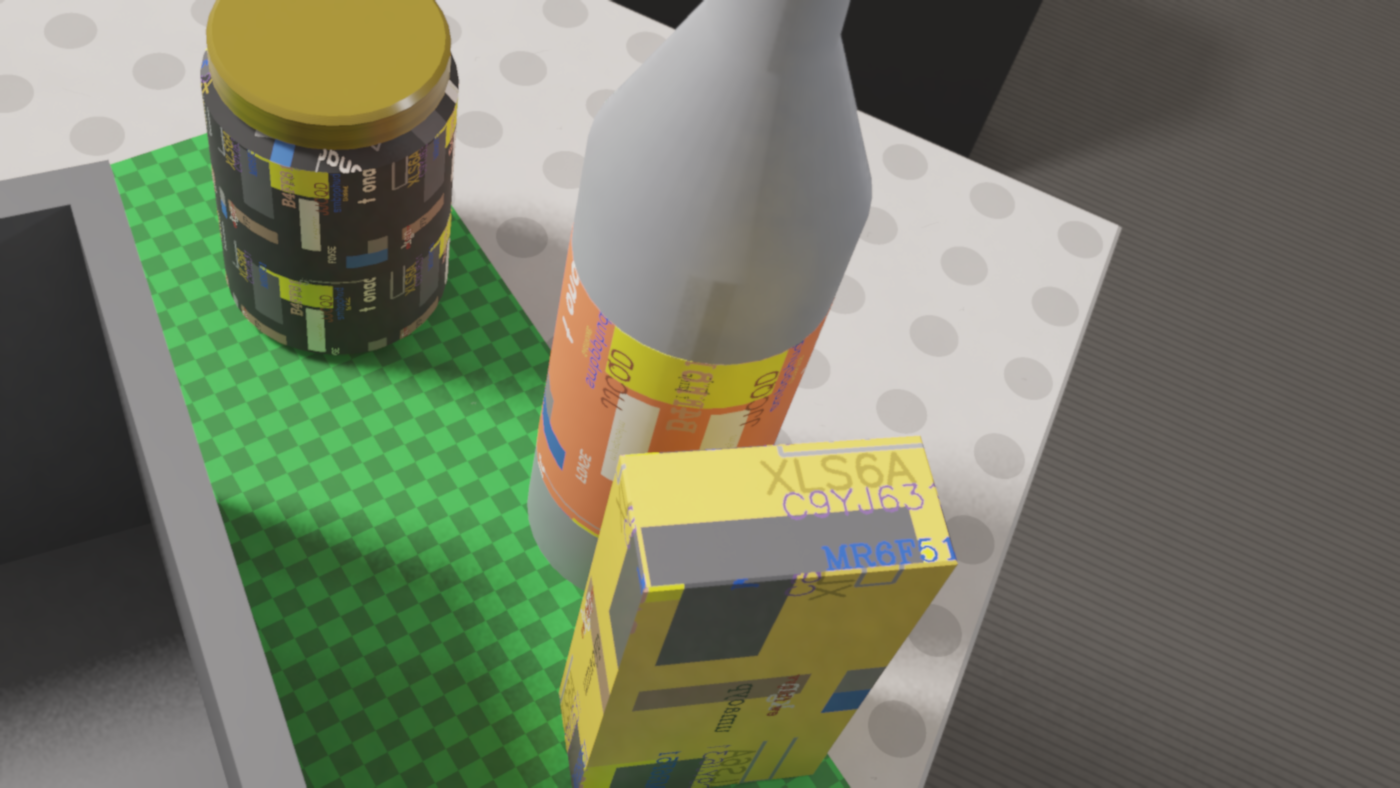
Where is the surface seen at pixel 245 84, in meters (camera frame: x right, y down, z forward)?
(-0.137, -0.093, 0.468)

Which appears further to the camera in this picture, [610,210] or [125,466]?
[125,466]

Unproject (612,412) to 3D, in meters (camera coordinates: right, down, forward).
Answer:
(-0.025, 0.005, 0.445)

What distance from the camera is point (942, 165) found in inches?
26.64

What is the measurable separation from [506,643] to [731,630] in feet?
0.48

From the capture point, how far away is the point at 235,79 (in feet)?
1.54

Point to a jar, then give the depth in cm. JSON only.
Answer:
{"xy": [332, 164], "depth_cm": 48.0}

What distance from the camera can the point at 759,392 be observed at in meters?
0.43

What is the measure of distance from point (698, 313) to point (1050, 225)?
0.32 metres

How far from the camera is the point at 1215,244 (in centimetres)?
187.9

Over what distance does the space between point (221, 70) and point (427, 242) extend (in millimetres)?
96

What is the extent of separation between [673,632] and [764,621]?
2.4 cm

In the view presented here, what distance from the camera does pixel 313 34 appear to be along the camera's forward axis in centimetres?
48.4

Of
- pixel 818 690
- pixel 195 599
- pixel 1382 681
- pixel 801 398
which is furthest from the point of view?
pixel 1382 681

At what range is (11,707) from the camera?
0.48 m

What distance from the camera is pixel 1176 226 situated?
1884 mm

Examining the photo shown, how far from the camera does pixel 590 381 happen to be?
0.44 m

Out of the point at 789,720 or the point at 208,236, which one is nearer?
the point at 789,720
